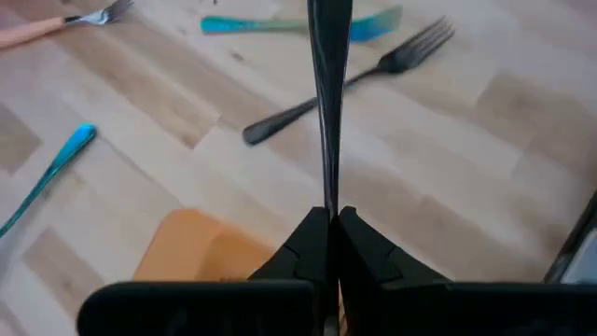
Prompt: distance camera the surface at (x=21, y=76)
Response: Estimated at 35.7 centimeters.

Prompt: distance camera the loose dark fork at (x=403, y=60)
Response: Estimated at 30.2 centimeters.

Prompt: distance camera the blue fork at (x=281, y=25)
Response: Estimated at 33.5 centimeters.

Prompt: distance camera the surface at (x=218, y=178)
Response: Estimated at 29.1 centimeters.

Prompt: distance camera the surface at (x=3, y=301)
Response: Estimated at 27.5 centimeters.

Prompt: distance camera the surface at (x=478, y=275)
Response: Estimated at 23.9 centimeters.

